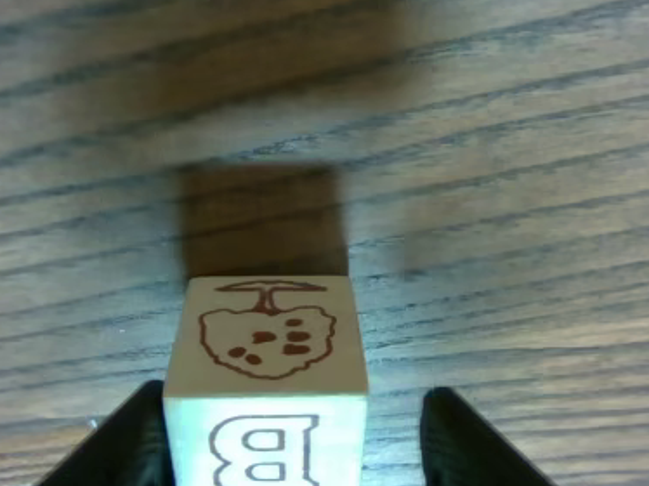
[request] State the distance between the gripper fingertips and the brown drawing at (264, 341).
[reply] approx. 0.6 inches
